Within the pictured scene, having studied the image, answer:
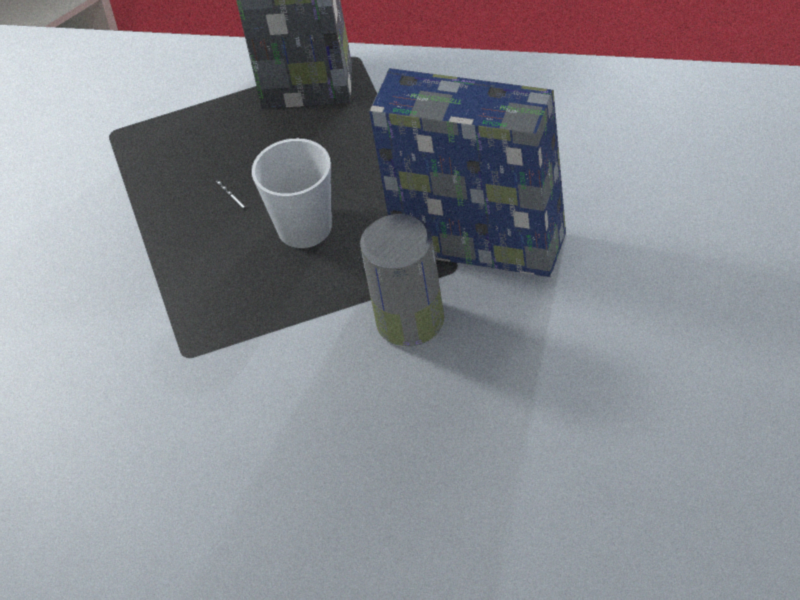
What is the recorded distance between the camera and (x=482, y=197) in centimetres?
198.5

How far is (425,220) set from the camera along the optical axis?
203.7 centimetres

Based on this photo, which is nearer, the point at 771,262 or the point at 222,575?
the point at 222,575

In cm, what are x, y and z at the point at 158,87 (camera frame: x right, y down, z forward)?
(-26.1, -23.0, 228.9)

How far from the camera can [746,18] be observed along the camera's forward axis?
3522 mm

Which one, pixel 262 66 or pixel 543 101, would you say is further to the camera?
pixel 262 66

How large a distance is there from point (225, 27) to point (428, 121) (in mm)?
1793

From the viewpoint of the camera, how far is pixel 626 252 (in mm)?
2055

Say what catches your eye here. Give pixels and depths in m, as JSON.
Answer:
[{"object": "can", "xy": [403, 279], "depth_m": 1.932}]

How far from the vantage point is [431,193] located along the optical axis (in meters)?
2.003

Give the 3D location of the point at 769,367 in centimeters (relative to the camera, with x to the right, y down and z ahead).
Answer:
(34.0, 6.2, 194.3)

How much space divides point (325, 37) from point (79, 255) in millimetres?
335

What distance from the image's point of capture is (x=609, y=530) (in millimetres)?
1848

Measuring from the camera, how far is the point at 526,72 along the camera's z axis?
88.03 inches

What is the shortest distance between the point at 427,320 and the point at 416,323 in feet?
0.038

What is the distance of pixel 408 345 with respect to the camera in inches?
78.89

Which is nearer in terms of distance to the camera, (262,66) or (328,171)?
(328,171)

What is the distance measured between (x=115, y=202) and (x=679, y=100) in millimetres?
592
